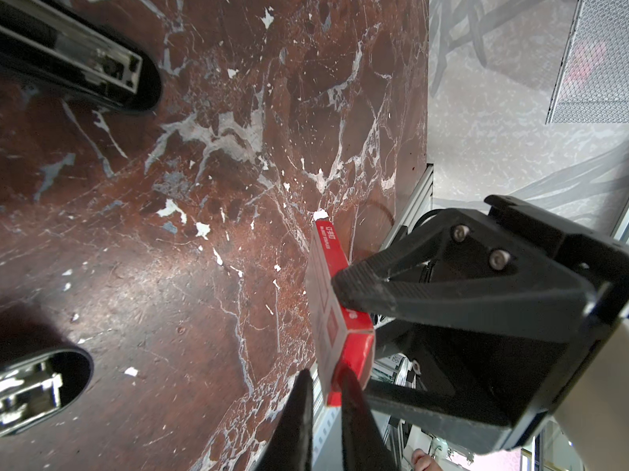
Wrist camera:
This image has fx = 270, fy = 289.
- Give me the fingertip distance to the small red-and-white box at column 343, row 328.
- 2.4 cm
